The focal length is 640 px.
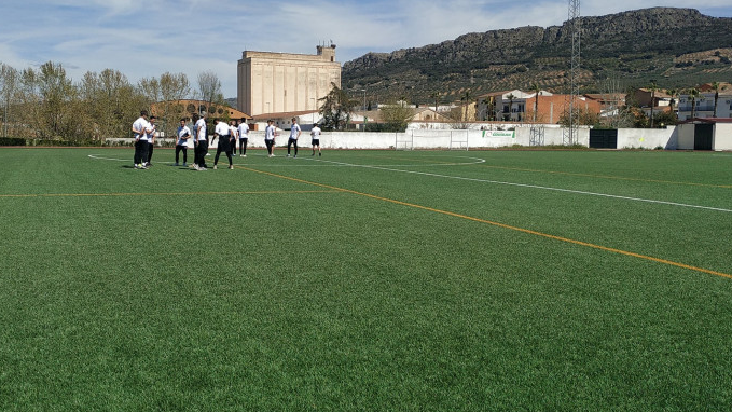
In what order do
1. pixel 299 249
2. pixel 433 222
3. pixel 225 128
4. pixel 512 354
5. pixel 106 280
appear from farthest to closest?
pixel 225 128
pixel 433 222
pixel 299 249
pixel 106 280
pixel 512 354

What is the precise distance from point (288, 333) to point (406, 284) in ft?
5.97

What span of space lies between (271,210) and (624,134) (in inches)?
2384

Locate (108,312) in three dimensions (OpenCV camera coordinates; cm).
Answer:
(-198, 82, 477)

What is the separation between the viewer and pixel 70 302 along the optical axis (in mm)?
4996

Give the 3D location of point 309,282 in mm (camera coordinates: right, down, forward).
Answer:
(-526, 705, 5919)

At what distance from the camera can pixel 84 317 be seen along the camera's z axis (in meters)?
4.63

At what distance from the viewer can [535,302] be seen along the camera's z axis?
5466 mm

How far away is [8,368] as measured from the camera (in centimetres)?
361

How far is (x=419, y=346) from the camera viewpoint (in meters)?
4.26

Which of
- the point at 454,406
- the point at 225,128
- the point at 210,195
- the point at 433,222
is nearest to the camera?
the point at 454,406

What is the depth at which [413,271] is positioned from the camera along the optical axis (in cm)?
655

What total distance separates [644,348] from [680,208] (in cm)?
924

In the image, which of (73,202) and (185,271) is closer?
(185,271)

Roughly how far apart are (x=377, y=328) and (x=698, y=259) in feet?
15.4

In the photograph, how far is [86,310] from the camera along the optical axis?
4.81 meters

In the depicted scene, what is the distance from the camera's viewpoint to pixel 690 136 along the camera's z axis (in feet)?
211

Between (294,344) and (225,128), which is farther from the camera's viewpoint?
(225,128)

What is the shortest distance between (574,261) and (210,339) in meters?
4.46

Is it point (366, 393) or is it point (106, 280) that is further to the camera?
point (106, 280)

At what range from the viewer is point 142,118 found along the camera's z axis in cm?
1995

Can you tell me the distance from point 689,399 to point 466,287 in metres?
2.47

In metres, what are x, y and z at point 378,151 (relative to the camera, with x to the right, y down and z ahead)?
(0.94, -4.19, 49.22)
